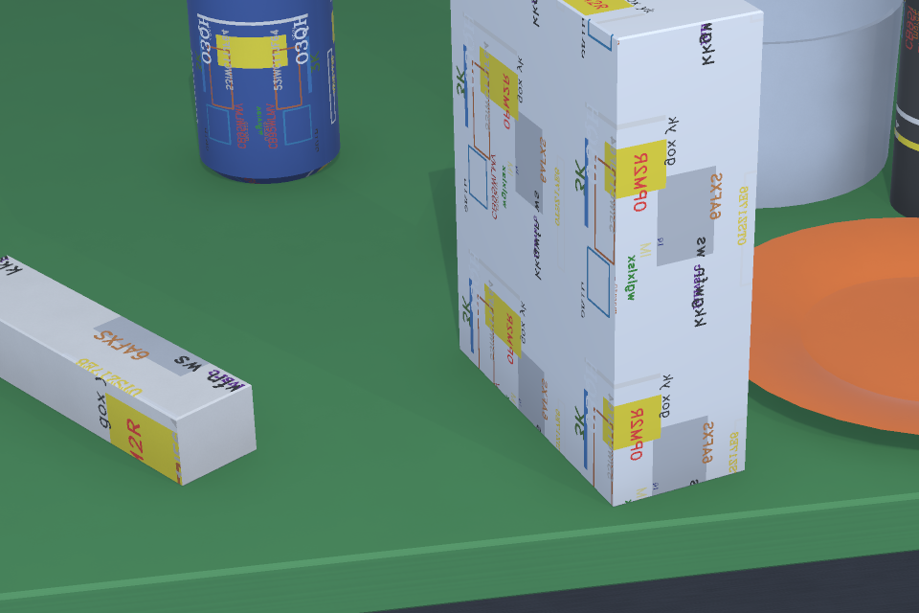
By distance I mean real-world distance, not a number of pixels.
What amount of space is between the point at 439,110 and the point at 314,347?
296 mm

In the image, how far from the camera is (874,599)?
95.88 inches

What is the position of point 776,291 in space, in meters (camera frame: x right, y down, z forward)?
(0.156, -0.007, 1.101)

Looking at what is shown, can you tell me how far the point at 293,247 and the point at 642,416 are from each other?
0.303m

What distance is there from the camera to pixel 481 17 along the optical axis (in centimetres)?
96.8

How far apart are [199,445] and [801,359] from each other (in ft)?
0.933

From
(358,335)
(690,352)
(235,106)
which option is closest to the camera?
(690,352)

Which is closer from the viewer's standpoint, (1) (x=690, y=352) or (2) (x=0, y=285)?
(1) (x=690, y=352)

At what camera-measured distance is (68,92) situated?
4.523ft

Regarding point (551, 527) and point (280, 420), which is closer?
point (551, 527)

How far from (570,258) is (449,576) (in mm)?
142

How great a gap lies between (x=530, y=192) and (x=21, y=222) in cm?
37.0

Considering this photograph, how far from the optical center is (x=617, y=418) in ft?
3.057

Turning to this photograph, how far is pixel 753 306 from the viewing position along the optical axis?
1.086 m

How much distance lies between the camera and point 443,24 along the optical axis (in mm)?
1467

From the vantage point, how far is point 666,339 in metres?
0.925

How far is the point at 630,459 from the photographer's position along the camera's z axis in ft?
3.098

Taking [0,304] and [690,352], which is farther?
[0,304]

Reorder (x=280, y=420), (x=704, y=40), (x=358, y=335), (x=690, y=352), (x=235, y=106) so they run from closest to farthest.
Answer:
1. (x=704, y=40)
2. (x=690, y=352)
3. (x=280, y=420)
4. (x=358, y=335)
5. (x=235, y=106)

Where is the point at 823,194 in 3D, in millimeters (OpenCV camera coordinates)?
(197, -60, 1215)

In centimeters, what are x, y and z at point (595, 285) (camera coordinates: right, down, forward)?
(5.6, -0.8, 91.9)

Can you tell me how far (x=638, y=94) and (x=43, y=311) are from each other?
331 millimetres

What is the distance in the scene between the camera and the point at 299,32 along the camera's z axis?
1.212 metres
